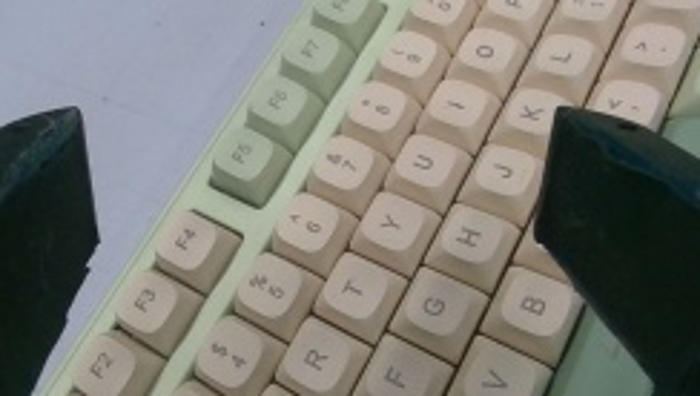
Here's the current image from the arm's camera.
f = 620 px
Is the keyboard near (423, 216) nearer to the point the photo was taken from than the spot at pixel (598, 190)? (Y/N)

N

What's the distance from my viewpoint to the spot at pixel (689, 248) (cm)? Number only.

7.8

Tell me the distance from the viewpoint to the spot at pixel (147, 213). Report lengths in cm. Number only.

21.8

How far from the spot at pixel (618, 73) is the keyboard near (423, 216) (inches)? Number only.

2.5

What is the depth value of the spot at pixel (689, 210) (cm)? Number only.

7.8

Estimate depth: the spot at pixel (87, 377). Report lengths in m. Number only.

0.149

